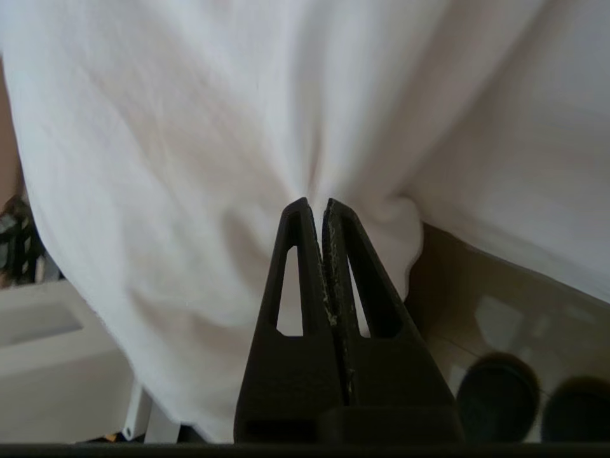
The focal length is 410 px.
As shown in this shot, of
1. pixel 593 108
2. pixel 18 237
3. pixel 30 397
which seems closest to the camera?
pixel 593 108

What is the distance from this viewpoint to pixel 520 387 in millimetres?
706

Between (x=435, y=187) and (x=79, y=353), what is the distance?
0.365 m

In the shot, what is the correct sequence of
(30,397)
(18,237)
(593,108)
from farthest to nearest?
(18,237), (30,397), (593,108)

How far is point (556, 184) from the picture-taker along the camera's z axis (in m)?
0.170

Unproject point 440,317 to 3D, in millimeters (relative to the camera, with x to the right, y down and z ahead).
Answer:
(266, 174, 816)

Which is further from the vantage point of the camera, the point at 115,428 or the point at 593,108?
the point at 115,428

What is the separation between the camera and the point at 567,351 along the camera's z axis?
685 mm

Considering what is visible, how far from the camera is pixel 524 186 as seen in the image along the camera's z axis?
0.179m

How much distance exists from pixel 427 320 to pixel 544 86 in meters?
0.723

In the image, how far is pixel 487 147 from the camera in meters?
0.184

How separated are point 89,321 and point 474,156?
0.426 m

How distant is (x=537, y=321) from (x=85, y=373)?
68.9cm

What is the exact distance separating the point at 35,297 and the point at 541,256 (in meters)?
0.493

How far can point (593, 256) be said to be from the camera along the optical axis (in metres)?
0.170

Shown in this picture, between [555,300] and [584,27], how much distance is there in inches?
25.43

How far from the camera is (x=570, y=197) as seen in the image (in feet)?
0.551

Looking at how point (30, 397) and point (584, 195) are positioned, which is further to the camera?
point (30, 397)

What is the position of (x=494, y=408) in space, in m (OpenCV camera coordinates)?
(0.325, 0.307, 0.711)

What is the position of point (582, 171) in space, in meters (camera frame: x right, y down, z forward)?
(0.109, -0.023, 0.163)

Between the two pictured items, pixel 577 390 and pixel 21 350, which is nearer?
pixel 21 350

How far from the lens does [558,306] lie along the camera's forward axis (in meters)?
0.687

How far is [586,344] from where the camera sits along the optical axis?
667 mm
